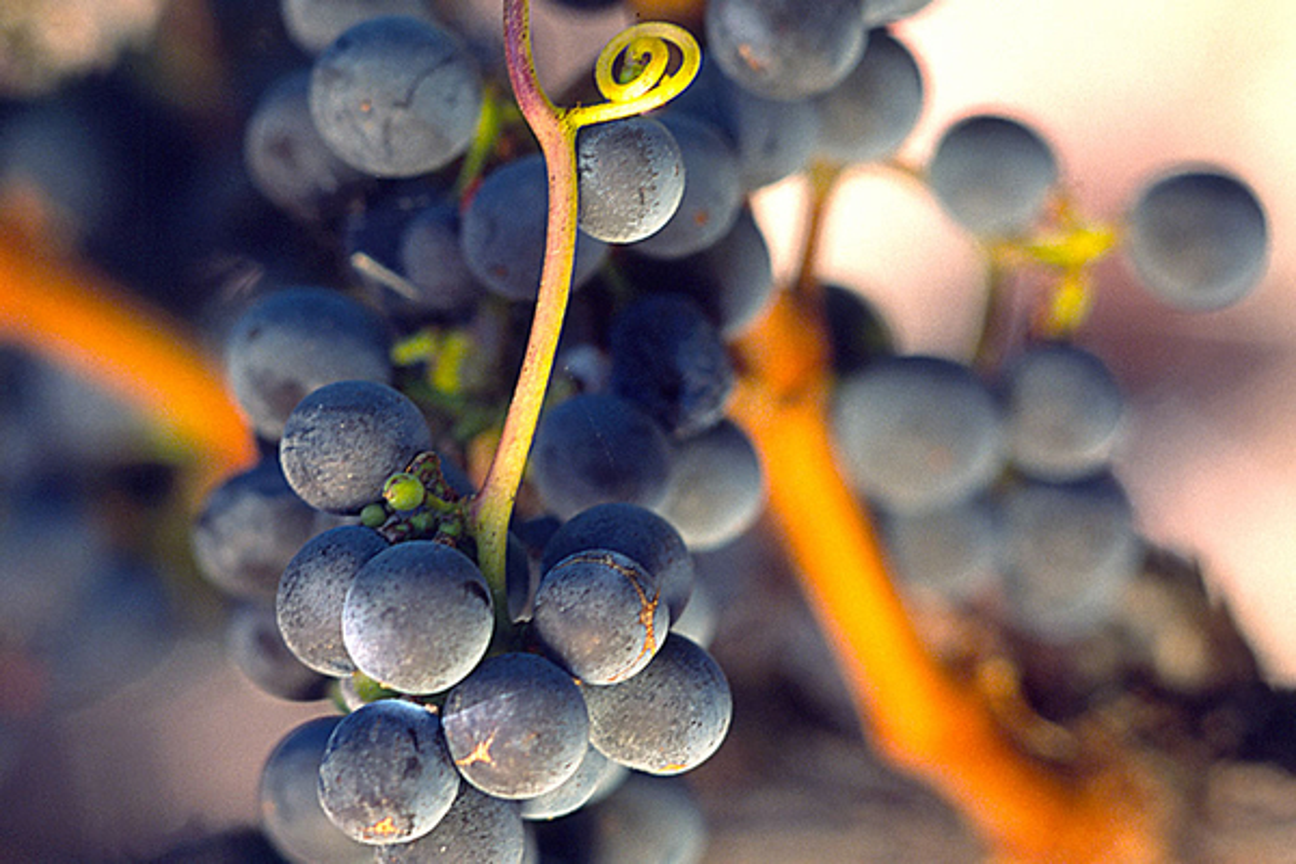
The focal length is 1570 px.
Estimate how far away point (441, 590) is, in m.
0.112
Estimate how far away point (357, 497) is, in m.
0.121
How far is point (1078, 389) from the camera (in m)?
0.190
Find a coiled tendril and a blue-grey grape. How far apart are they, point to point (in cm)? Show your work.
Coiled tendril: at (644, 70), depth ≈ 11.3 cm
Blue-grey grape: at (396, 96), depth ≈ 14.0 cm
Offset in the image plane ≈ 2.2 cm
Depth offset = 14.0 - 11.3 = 2.7 cm
Straight-line distance = √(offset in the image plane² + depth offset²) = √(2.2² + 2.7²) = 3.5 cm
